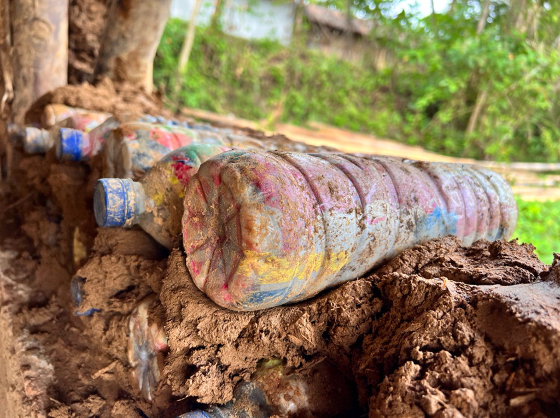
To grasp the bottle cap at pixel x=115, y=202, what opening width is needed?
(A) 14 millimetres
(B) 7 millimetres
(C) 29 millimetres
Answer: C
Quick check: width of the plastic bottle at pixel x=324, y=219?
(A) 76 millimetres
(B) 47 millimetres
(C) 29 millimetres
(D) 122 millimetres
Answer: A
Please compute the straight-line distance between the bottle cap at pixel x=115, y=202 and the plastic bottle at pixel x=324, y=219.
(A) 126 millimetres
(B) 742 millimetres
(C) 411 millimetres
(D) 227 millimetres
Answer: A
